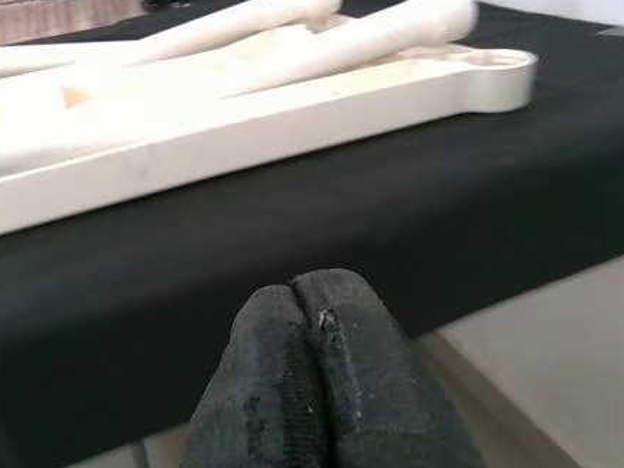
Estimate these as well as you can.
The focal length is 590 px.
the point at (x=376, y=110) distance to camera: 41.3cm
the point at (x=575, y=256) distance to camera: 39.7cm
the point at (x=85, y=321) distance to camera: 27.8cm
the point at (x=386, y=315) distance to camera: 7.9cm
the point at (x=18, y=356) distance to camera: 26.5cm
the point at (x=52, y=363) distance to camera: 27.3cm
